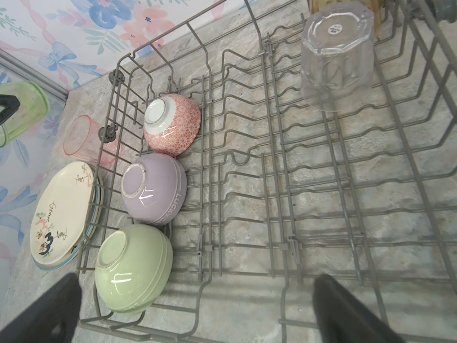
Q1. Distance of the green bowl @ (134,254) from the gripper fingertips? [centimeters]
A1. about 24.4 cm

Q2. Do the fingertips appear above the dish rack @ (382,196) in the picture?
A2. no

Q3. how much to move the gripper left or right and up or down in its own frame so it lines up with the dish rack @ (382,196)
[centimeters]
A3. right 20.3 cm / down 7.2 cm

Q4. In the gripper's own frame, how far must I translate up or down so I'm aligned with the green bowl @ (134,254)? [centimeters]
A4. down 16.6 cm

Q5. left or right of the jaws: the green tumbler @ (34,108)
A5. left

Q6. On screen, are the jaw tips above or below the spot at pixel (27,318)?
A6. above

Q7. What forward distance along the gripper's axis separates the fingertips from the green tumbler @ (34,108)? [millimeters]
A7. about 317 mm

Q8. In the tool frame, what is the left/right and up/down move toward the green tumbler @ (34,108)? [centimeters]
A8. left 25.6 cm / down 3.4 cm

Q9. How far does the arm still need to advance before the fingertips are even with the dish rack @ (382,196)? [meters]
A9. about 0.148 m

